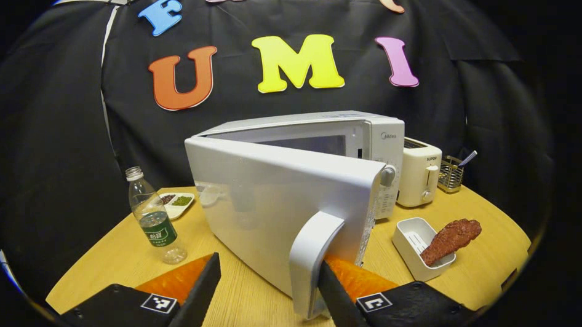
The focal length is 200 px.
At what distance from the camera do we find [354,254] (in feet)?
0.396

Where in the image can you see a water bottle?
(157, 217)

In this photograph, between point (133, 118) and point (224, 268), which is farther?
point (133, 118)

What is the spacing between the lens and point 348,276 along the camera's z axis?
10.0 cm

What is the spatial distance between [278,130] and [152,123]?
2.024ft

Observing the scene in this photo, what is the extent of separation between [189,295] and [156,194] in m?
0.259

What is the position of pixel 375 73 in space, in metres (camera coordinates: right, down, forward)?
(0.360, -0.423, 0.686)

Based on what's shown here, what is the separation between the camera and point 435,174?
1.244 feet

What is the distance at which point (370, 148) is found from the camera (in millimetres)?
322

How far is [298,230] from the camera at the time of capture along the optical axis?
0.155 metres

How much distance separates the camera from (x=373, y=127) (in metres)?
0.306

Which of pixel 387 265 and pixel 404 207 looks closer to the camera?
pixel 387 265

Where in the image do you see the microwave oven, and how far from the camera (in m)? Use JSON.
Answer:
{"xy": [363, 137], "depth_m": 0.331}

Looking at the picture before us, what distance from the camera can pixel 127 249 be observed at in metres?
0.286

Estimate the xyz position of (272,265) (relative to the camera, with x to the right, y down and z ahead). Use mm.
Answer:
(-19, 141, 209)

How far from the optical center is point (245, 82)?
662mm

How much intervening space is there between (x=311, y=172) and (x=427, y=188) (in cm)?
42.3

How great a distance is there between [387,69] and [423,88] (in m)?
0.199
